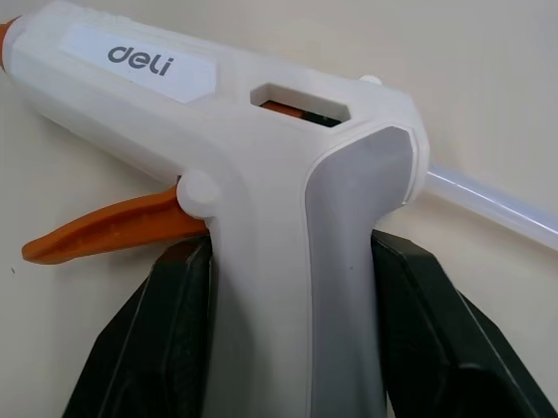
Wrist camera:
- lens-to-spot at (281, 362) distance: 2.7 in
- lens-to-spot at (150, 206) distance: 3.7 in
- lens-to-spot at (402, 104) distance: 3.8 in
- lens-to-spot at (90, 82) distance: 4.0 in
- lens-to-spot at (340, 271) distance: 3.0 in
